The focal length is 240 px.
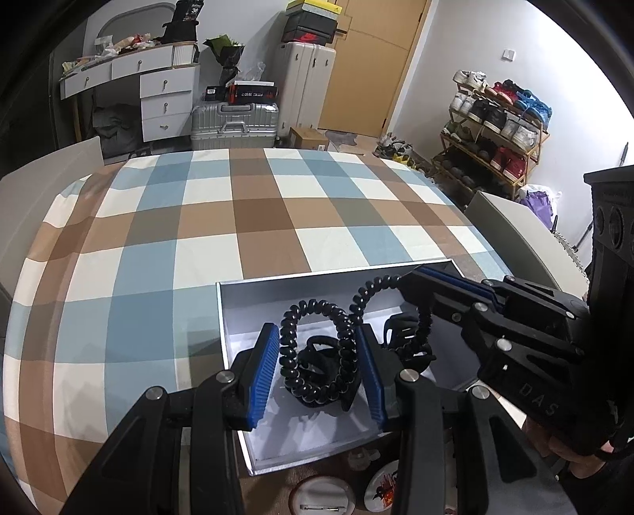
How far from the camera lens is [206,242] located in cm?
22.7

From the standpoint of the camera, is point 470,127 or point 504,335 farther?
point 470,127

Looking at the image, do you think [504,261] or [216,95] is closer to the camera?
[504,261]

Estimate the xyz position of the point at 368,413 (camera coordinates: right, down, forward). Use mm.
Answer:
(37, 103, 152)

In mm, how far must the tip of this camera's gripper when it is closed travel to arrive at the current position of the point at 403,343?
64

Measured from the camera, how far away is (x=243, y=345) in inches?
6.53

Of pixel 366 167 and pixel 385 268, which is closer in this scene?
pixel 385 268

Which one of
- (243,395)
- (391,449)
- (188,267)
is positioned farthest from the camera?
(188,267)

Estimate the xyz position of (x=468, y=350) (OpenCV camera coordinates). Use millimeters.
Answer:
(124, 66, 166)

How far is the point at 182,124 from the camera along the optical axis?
1.133m

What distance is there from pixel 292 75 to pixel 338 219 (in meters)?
1.362

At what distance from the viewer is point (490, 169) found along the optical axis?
3.515 ft

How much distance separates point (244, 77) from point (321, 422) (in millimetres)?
1713

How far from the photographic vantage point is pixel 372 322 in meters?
0.205

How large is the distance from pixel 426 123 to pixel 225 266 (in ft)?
7.382

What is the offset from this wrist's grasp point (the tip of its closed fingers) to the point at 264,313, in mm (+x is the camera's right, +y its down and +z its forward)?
(-35, -7, 28)

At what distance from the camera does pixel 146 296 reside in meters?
0.172

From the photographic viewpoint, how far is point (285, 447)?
0.413 feet

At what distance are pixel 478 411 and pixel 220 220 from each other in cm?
27.2

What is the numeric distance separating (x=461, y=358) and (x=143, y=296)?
276mm

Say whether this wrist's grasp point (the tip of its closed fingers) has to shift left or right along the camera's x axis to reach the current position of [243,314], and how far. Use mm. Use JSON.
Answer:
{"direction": "left", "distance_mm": 48}

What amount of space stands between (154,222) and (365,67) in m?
2.246

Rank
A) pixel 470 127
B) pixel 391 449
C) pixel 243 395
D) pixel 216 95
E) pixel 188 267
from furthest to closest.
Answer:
1. pixel 470 127
2. pixel 216 95
3. pixel 188 267
4. pixel 391 449
5. pixel 243 395

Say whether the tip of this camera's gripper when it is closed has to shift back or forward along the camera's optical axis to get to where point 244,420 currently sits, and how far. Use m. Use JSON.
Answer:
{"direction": "back", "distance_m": 0.068}

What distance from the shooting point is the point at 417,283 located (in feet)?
0.413

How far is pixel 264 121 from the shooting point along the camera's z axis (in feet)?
3.665

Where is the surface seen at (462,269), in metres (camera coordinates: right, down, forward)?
(0.199, -0.002, 0.294)
